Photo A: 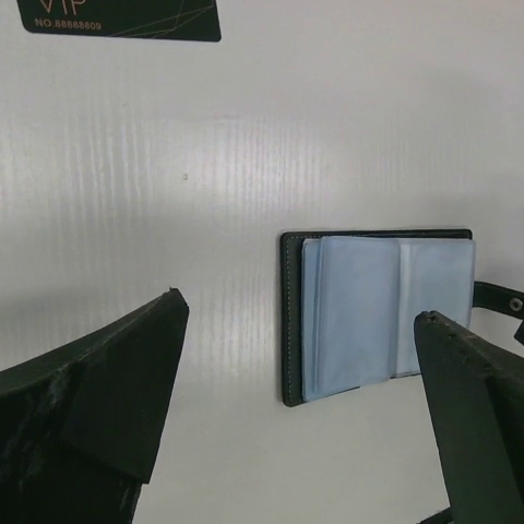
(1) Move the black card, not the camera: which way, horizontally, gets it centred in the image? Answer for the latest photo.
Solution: Right.
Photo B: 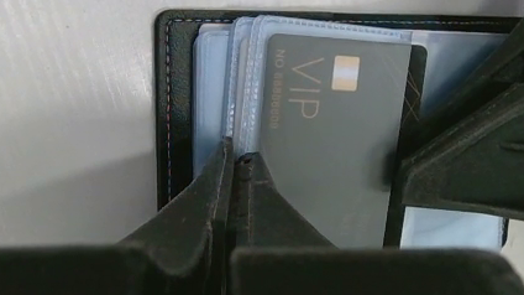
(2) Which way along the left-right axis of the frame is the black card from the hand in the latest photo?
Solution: Right.
